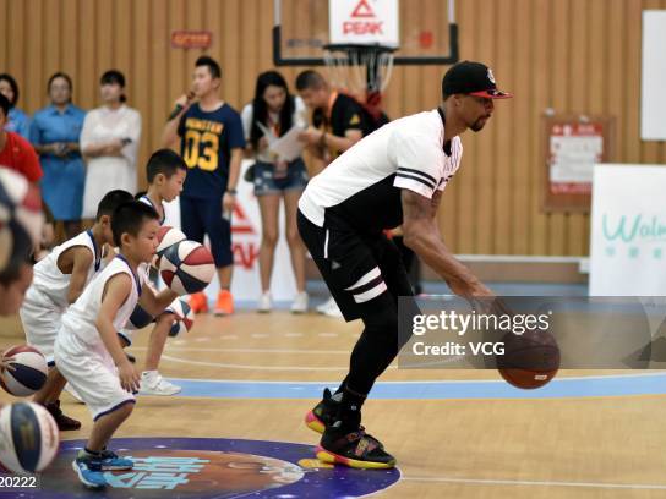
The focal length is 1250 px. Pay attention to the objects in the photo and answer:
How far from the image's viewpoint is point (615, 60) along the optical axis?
14.7 m

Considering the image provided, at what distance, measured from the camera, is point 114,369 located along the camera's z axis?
6010mm

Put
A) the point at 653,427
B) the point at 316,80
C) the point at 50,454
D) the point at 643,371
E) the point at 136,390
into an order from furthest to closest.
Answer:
the point at 316,80, the point at 643,371, the point at 653,427, the point at 136,390, the point at 50,454

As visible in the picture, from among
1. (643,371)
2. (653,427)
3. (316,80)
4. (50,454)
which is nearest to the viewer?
(50,454)

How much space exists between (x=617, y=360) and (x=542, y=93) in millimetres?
6067

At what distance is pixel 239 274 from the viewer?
43.0 ft

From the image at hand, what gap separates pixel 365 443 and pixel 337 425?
16 centimetres

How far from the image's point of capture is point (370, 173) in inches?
241

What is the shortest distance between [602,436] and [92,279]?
9.47 feet

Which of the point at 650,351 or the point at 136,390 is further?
the point at 650,351

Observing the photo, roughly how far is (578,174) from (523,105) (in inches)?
40.8

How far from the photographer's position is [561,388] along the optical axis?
8292mm

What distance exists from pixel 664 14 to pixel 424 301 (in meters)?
8.06

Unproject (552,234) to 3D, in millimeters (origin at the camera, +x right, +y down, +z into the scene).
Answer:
(2612, -182, 14911)

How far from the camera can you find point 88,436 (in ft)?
22.2

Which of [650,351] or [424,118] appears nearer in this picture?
[424,118]

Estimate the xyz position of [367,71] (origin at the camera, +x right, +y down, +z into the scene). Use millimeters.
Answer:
(357, -1824, 12844)

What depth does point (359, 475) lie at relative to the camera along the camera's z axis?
5.98 m

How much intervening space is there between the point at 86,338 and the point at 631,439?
2.95 meters

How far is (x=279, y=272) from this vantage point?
1291cm

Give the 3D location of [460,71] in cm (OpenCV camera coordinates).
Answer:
(61, -85, 597)

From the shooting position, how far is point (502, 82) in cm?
1484
